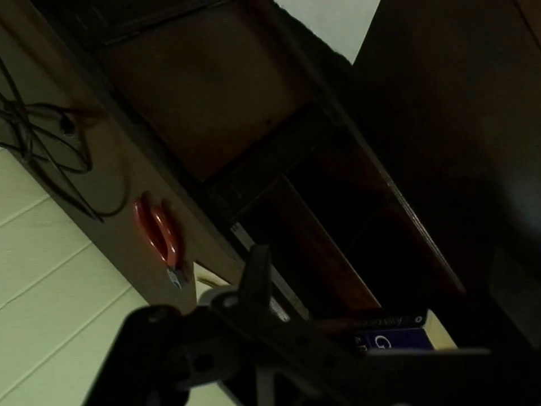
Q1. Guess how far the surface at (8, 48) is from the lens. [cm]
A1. 42.3 centimeters

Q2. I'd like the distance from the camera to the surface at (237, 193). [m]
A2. 0.428 meters

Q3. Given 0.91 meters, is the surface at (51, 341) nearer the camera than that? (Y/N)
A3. Y

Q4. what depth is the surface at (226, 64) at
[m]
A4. 0.479 meters

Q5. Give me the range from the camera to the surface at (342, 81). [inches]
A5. 20.2 inches

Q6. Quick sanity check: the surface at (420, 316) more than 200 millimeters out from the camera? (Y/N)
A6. Y

